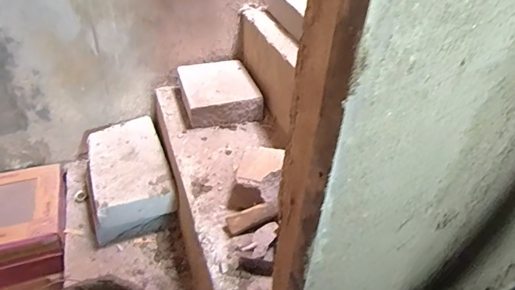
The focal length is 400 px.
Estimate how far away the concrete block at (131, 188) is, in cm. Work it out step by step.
Edge pixels: (111, 125), (141, 225)
Actual span: about 30.1 cm
Span in the image = sqrt((141 - 111)^2 + (225 - 125)^2) = 104 px
Distance = focal length * actual span / span in the image = 400 * 30.1 / 104 = 115.8 cm
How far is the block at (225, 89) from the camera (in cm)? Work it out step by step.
Edge pixels: (181, 98), (259, 89)
Actual span: about 23.0 cm
Span in the image = sqrt((259 - 181)^2 + (98 - 89)^2) = 79 px
Distance = focal length * actual span / span in the image = 400 * 23.0 / 79 = 116.5 cm
